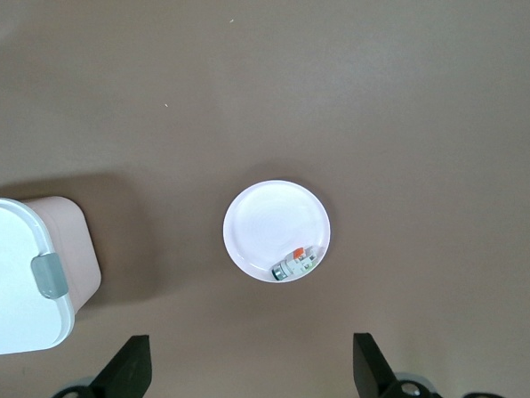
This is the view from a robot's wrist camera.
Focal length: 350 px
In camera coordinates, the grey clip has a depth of 48.5 centimeters.
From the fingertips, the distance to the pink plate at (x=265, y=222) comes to 44.1 centimeters.
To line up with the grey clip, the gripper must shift left.
